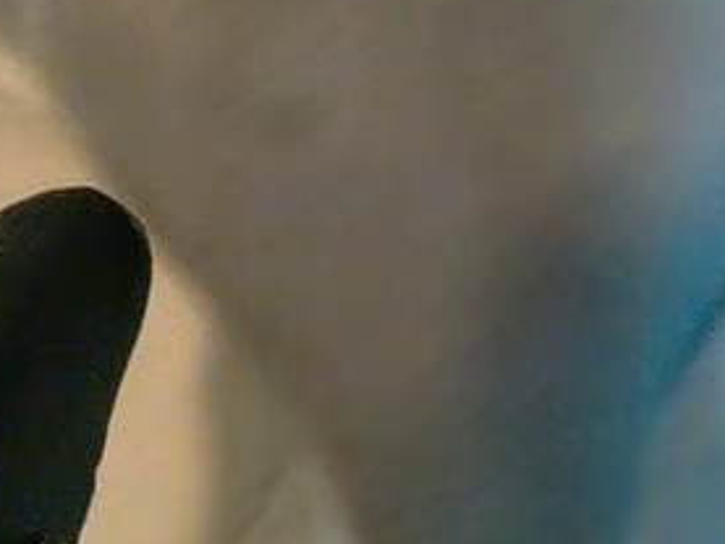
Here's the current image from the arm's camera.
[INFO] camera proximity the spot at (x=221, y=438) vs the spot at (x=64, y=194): The spot at (x=64, y=194)
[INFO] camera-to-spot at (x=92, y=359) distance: 9 centimetres
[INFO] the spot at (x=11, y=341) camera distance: 8 centimetres
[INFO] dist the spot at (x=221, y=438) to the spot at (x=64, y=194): 6 centimetres
